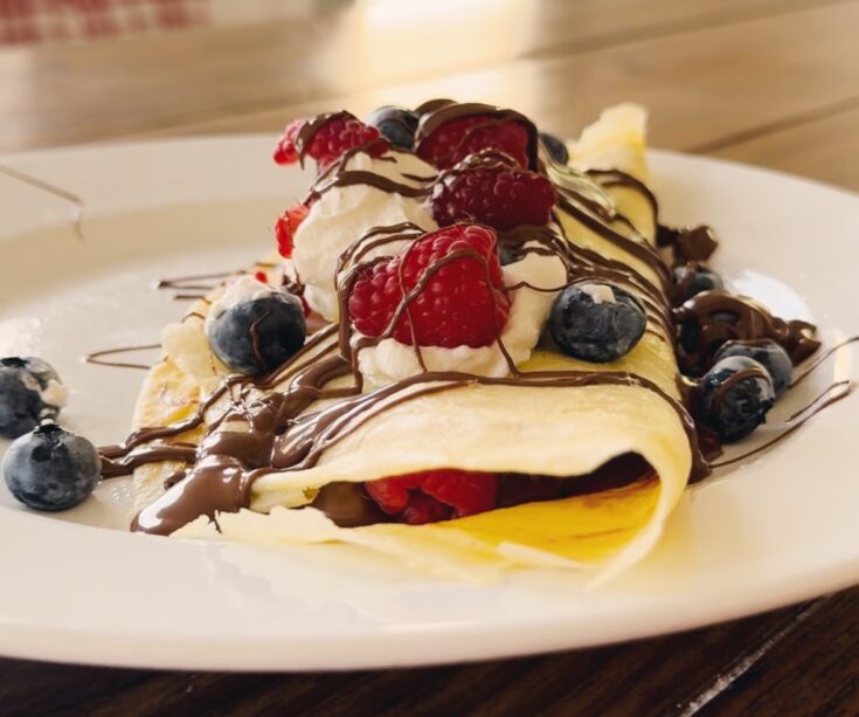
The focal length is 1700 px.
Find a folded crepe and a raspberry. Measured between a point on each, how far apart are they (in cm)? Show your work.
Folded crepe: at (471, 414), depth ≈ 25.1 cm
Raspberry: at (442, 295), depth ≈ 26.3 cm
Offset across the image ≈ 1.8 cm
Depth offset = 26.3 - 25.1 = 1.2 cm
Straight-line distance = sqrt(offset across the image^2 + depth offset^2) = sqrt(1.8^2 + 1.2^2) = 2.2 cm
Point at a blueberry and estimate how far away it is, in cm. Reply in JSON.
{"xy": [258, 332], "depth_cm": 29.8}
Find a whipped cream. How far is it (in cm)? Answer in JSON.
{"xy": [482, 357], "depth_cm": 26.7}
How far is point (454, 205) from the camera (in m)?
0.291
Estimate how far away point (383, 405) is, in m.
0.261
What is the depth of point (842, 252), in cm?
33.5
